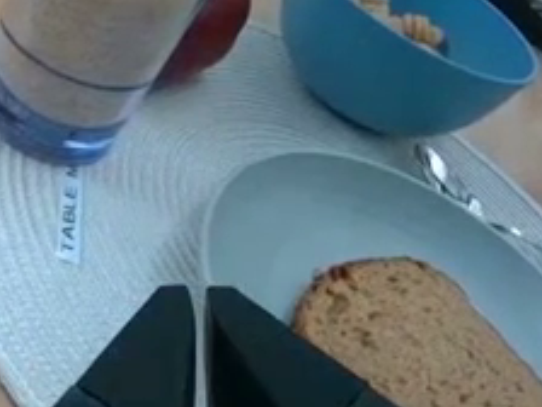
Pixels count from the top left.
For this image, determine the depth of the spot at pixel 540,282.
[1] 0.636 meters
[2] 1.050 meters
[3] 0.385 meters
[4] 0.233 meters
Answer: 3
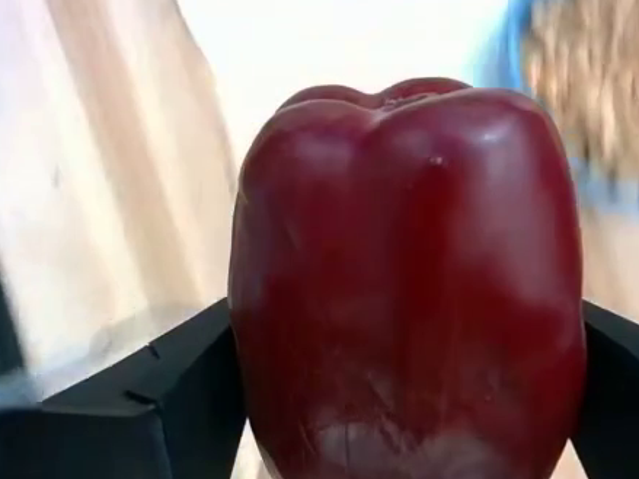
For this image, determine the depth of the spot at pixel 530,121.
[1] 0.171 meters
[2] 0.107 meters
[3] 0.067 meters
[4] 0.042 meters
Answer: 3
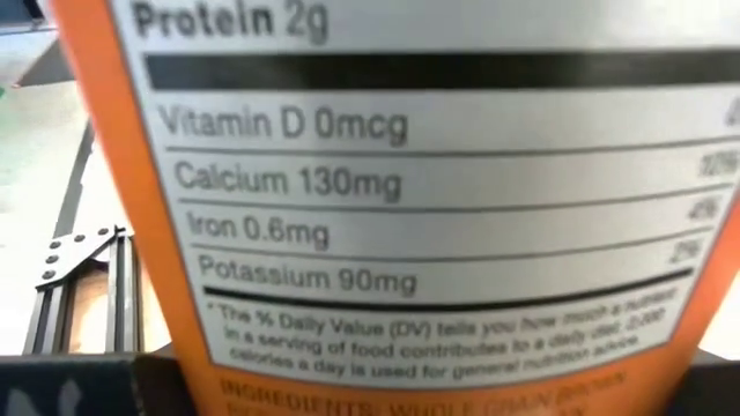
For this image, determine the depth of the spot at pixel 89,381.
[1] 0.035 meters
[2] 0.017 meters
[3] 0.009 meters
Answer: 1
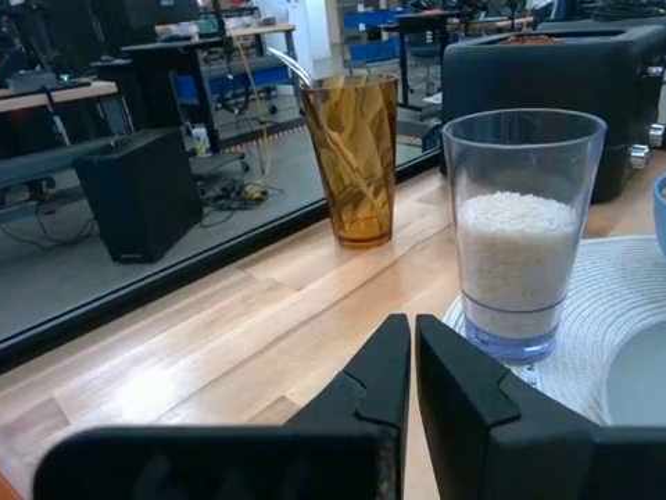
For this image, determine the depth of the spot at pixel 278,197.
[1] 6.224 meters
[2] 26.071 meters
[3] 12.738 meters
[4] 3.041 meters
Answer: 4
